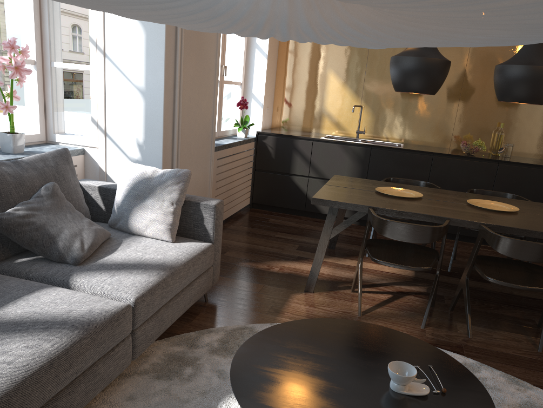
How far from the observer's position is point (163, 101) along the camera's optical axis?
330 centimetres

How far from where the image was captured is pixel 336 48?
567cm

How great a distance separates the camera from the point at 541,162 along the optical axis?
4984 mm

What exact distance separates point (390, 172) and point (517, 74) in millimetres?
2047

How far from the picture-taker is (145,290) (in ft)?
7.22

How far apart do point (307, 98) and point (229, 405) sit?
14.5 feet

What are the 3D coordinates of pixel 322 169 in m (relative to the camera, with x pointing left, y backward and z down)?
(-0.56, -5.27, -0.38)

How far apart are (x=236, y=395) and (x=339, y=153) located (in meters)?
4.05

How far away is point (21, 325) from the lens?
173 cm

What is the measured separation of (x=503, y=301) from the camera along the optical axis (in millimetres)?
3522

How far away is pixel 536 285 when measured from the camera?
9.18ft

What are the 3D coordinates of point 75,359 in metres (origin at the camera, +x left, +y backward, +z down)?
(0.71, -1.69, 0.56)

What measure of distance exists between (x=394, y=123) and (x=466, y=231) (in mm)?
1519

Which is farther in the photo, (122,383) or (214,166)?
(214,166)

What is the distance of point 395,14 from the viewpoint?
66cm

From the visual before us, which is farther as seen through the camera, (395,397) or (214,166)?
(214,166)

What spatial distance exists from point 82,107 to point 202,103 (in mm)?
19267

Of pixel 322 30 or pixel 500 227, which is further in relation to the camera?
pixel 500 227

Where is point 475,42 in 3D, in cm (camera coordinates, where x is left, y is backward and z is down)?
(-33, -78, -26)

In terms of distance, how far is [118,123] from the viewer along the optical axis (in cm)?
342

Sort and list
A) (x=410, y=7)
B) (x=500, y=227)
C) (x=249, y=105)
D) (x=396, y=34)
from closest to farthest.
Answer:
1. (x=410, y=7)
2. (x=396, y=34)
3. (x=500, y=227)
4. (x=249, y=105)

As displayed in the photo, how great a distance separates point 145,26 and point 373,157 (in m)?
2.75

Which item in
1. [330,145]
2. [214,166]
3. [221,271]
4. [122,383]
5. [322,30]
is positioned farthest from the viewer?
[330,145]
